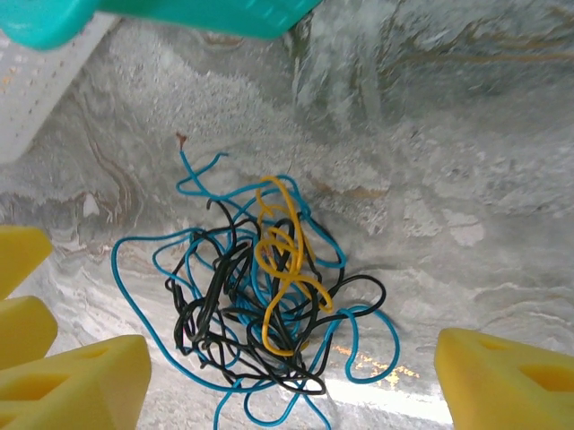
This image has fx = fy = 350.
Which side of the frame should the arm head for if it wants to touch the white basket at <34, 78>: right or left? Answer: left
Would turning the camera left swing it toward or away from the teal basket at <39, 24>? Answer: toward
